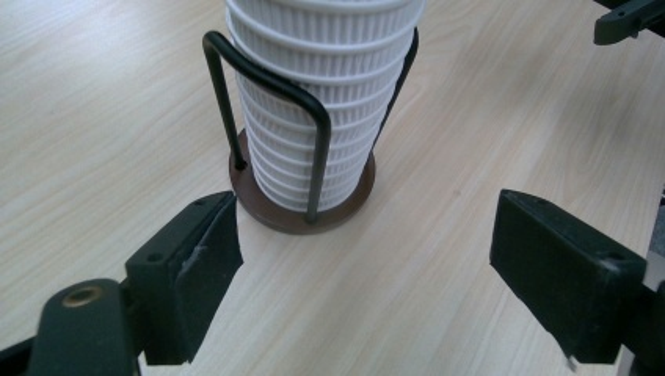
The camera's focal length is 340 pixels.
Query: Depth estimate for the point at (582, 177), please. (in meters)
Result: I'd estimate 0.302 m.
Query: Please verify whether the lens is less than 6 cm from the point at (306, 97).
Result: Nope.
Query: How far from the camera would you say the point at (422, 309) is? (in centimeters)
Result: Roughly 22.4 cm.
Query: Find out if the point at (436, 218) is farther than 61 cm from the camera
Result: Nope.
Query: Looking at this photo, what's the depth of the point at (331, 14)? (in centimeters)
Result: It's roughly 10.7 cm from the lens.
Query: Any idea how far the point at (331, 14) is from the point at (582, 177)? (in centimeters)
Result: approx 30.2 cm
